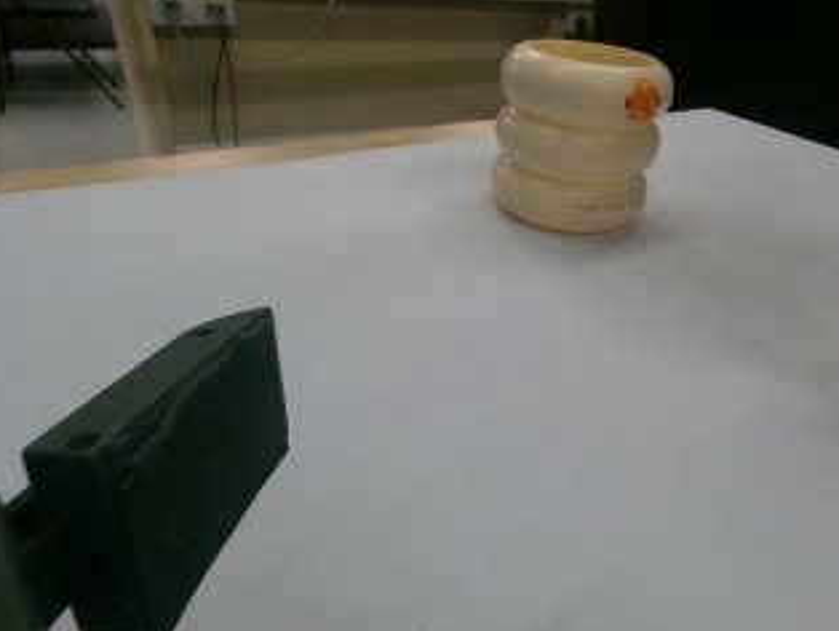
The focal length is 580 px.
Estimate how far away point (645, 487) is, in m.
0.197
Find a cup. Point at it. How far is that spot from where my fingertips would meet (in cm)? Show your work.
Where the fingertips would meet: pixel (560, 351), depth ≈ 11.2 cm
Cup: pixel (589, 89), depth ≈ 31.0 cm
Ahead = object depth - fingertip depth = 31.0 - 11.2 = 19.8 cm
Right of the fingertips ≈ 3.5 cm
Down from the fingertips ≈ -12.9 cm
Distance = √(ahead² + right² + down²) = √(19.8² + 3.5² + (-12.9)²) = 23.9 cm
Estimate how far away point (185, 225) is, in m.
0.321
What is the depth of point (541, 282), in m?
0.306
